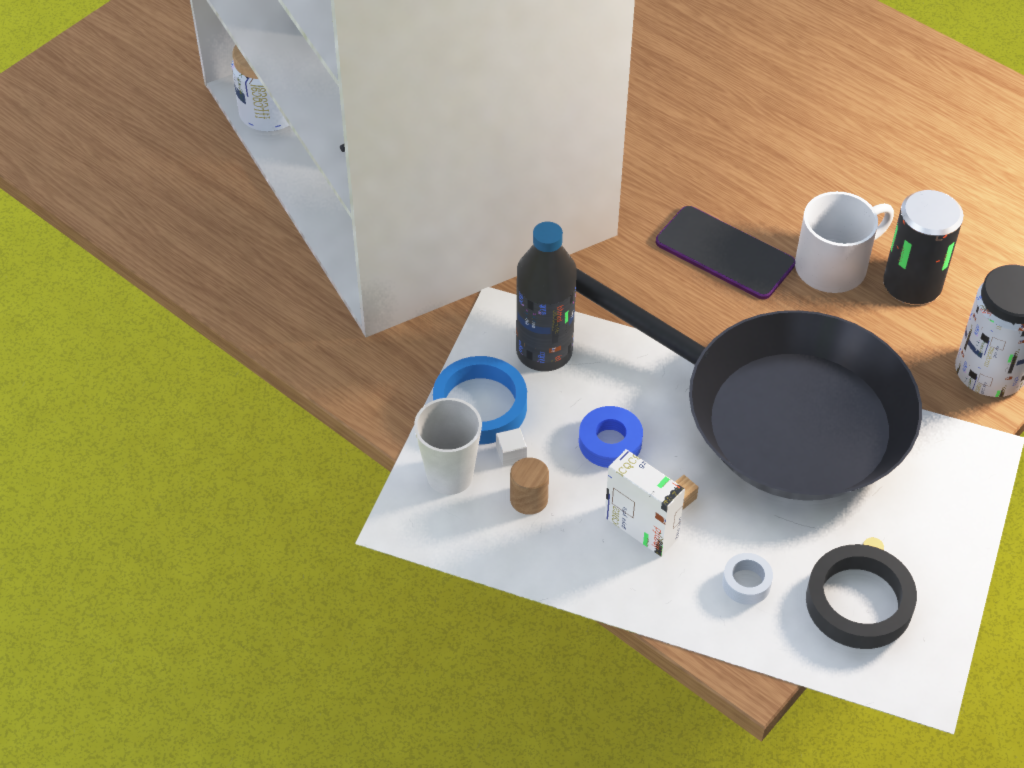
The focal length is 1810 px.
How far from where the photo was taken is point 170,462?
283.7 centimetres

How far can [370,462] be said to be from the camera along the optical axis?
2.839 meters

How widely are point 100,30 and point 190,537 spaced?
82.8 centimetres

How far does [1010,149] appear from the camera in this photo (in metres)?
2.157

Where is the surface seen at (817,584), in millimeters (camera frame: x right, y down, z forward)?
(297, 195, 1756)

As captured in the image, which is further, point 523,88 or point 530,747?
point 530,747

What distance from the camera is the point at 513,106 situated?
1822 mm

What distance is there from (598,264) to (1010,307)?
1.520 feet

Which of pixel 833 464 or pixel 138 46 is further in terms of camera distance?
pixel 138 46

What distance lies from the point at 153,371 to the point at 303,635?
0.565 metres

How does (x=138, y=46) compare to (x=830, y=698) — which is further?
(x=830, y=698)

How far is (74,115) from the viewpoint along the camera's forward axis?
86.05 inches

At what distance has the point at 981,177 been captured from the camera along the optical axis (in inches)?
83.80

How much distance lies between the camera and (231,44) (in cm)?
218.5

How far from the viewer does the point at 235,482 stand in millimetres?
2815

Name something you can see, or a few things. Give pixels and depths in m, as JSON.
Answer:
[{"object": "mug", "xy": [841, 228], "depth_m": 2.045}, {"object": "cylinder", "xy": [529, 486], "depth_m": 1.796}]

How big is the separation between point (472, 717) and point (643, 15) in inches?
39.57

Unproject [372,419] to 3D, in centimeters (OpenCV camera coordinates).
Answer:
(-14.7, 3.7, 190.7)
